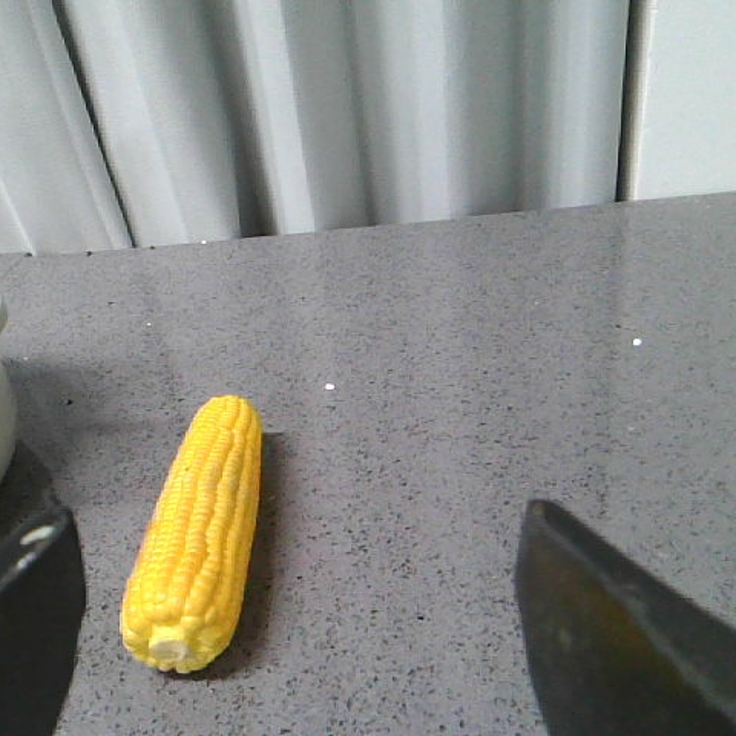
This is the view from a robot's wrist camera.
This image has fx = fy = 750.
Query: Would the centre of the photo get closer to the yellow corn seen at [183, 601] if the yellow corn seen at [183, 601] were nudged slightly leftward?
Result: No
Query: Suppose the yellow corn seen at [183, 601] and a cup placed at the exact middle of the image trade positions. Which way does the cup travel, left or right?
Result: Left
